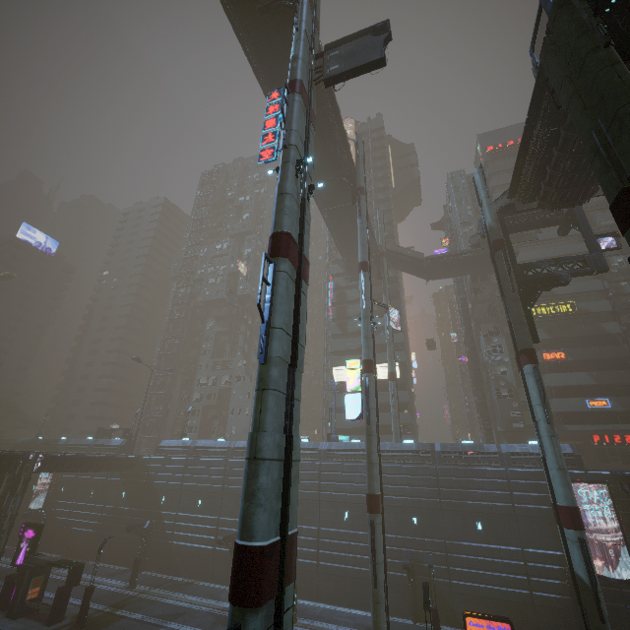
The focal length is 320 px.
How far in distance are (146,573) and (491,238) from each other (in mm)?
49609

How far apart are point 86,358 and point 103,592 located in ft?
196

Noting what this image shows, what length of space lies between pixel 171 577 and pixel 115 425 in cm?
3925

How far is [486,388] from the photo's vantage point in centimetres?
4462

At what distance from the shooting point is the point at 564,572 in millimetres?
24875

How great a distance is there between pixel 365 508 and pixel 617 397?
31.2 metres

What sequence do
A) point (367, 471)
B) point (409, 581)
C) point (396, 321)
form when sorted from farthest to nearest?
1. point (396, 321)
2. point (409, 581)
3. point (367, 471)

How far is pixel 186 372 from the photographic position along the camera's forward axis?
65250 mm

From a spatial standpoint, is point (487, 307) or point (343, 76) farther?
point (487, 307)

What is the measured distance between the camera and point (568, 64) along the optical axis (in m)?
10.8

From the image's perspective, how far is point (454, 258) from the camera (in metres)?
44.5

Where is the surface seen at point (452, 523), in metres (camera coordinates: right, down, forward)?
(12.49, 18.94, 28.66)

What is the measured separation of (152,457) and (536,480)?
1731 inches

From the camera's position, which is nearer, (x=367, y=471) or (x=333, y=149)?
(x=367, y=471)

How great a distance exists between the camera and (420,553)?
28.4 m

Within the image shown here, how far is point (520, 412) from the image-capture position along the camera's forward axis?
1540 inches

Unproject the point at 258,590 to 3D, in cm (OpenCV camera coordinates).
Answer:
(-123, 599, 686)

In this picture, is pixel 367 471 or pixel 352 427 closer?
pixel 367 471

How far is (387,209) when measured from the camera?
2373 inches

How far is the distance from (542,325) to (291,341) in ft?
144

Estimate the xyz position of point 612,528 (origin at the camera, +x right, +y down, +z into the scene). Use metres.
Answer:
(23.74, 16.99, 25.11)

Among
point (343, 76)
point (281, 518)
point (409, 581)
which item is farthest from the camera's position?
point (409, 581)

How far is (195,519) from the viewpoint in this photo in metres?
36.6
